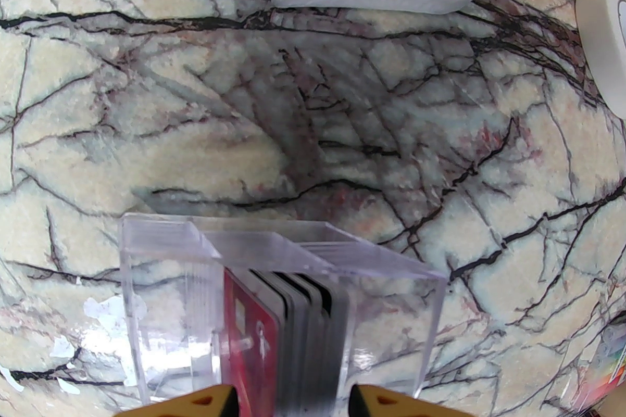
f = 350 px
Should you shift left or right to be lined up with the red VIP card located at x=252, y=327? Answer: left
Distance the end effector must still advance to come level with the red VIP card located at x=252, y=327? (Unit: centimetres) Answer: 1.3
